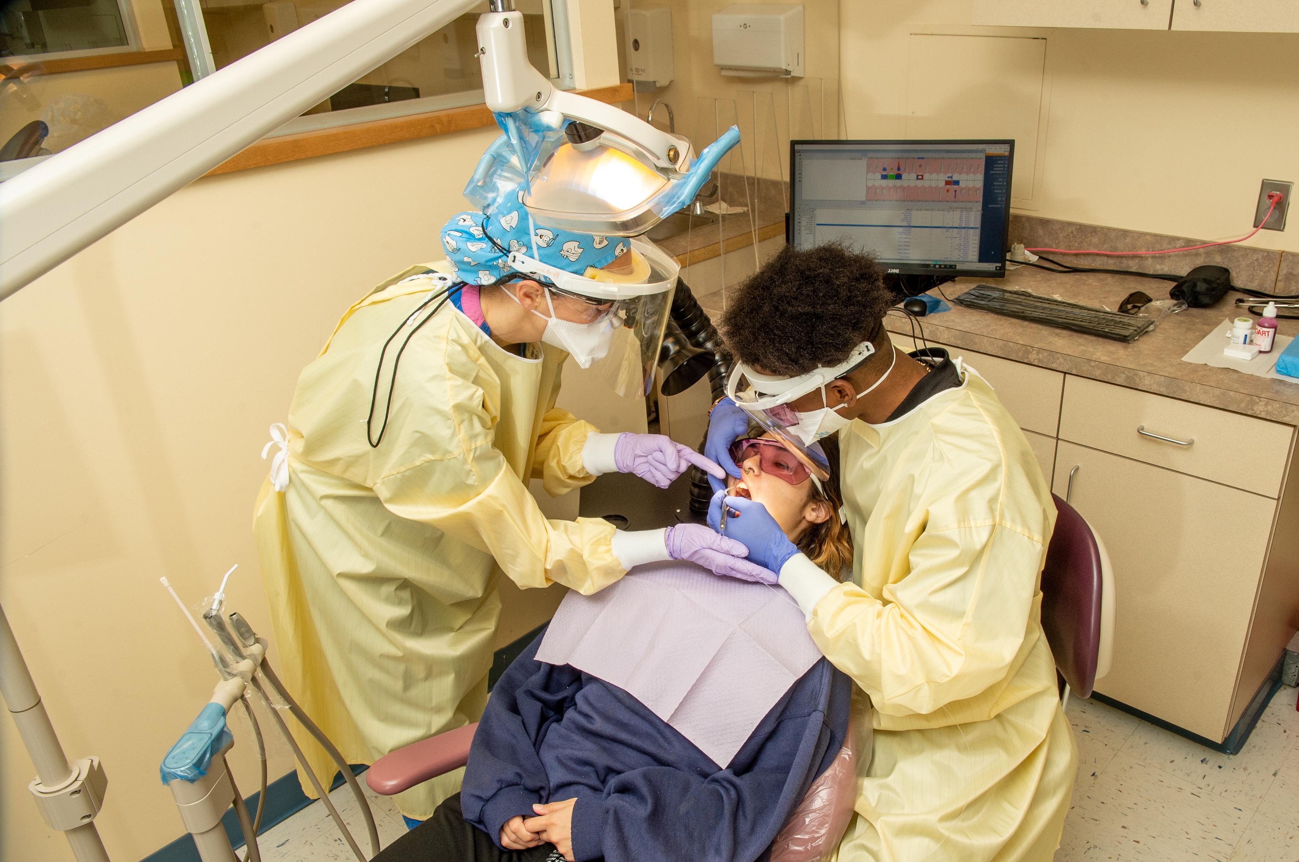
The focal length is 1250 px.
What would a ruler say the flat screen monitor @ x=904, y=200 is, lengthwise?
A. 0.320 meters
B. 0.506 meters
B
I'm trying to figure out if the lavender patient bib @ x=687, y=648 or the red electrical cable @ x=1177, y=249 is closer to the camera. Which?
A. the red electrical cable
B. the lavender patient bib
B
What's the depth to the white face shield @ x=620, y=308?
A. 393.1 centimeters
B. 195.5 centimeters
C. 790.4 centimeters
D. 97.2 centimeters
B
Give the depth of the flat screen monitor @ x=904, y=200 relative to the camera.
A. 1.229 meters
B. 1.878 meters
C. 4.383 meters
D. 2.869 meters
D
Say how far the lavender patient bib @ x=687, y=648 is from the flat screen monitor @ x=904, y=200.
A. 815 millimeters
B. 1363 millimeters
B
